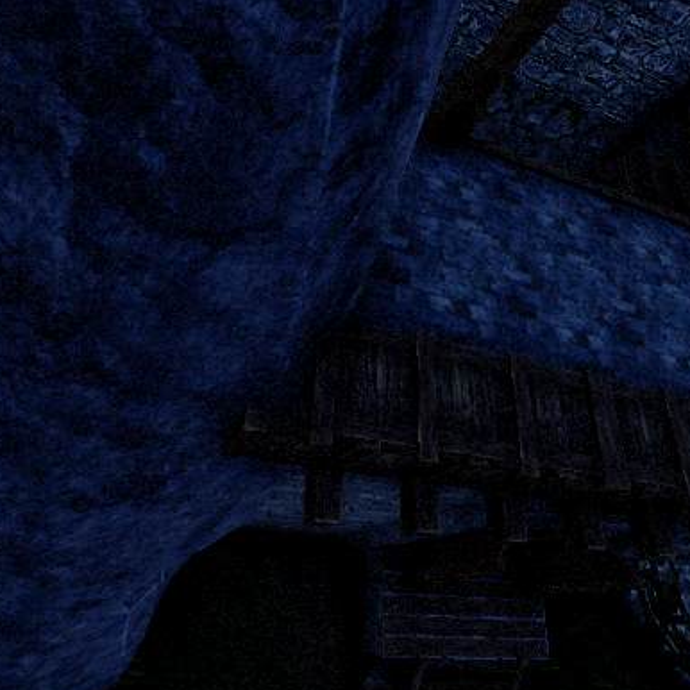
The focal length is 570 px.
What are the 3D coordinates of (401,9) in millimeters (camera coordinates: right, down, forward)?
(292, -1732, 2773)

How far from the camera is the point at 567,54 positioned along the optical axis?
8974 mm

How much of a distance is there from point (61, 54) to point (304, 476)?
15.2 feet

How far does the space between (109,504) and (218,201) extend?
2905mm

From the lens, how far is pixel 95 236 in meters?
2.80

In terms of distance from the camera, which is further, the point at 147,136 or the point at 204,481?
the point at 204,481

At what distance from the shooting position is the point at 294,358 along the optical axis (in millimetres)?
4438

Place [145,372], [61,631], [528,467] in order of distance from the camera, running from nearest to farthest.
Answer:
[145,372] → [528,467] → [61,631]

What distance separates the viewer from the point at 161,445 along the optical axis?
443 centimetres

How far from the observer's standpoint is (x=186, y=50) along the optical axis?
2279 mm

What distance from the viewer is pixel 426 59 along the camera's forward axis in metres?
3.27

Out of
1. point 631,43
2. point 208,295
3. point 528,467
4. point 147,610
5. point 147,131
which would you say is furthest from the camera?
point 631,43

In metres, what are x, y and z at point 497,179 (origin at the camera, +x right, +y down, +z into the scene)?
(1.82, -1.97, 6.56)

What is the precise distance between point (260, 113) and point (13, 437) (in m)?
2.57

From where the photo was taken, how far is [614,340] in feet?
20.5

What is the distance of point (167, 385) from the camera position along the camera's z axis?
3.92 metres

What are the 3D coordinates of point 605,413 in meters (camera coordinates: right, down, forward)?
(2.57, 0.65, 5.67)

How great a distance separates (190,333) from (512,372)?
10.3 feet

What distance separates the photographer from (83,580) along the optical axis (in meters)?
5.45

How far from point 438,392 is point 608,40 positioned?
24.0 feet

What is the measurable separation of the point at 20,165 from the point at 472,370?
13.1ft

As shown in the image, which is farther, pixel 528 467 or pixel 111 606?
pixel 111 606

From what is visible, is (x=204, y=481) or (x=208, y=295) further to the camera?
(x=204, y=481)
